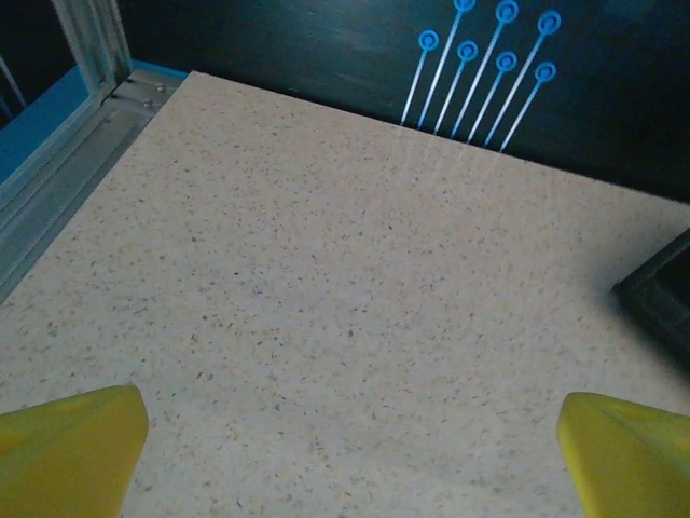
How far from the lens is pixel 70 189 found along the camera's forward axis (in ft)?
1.152

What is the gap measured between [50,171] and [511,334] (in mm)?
404

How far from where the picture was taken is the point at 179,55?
1.442 ft

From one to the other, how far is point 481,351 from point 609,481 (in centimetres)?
22.9

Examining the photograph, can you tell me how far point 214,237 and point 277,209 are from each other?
0.056 metres

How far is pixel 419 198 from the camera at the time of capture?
1.240 ft

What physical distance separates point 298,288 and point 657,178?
39.8 cm

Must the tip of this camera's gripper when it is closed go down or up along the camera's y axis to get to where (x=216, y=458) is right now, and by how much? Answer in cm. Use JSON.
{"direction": "down", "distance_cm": 7.8}

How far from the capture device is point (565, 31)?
1.150 feet

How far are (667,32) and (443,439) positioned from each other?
1.196ft

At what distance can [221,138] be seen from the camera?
1.255 feet

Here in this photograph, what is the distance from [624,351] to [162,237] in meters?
0.360

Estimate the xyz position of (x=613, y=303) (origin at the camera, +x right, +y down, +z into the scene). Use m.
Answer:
(0.222, 0.037, 0.343)

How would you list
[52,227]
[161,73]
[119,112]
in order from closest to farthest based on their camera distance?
[52,227] → [119,112] → [161,73]

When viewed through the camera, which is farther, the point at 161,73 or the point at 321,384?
the point at 161,73

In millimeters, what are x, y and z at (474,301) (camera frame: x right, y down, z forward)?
(100, 33, 322)

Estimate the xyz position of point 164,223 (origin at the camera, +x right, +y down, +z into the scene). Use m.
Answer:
(-0.138, -0.026, 0.319)

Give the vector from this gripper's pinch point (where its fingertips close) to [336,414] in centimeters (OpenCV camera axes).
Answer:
(-0.6, 6.2, 16.5)

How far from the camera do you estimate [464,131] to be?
1.437 ft

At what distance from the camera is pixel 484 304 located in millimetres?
322

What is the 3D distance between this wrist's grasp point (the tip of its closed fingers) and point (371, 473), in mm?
175

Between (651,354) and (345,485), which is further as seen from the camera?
(651,354)

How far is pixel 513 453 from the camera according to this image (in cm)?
26.0

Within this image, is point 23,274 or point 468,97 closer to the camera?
point 23,274

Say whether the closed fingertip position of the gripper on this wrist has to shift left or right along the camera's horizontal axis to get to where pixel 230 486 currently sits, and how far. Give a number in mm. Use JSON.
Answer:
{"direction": "left", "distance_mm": 64}

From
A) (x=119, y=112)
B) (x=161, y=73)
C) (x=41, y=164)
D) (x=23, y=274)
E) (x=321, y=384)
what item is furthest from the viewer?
(x=161, y=73)

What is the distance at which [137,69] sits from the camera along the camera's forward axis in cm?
45.0
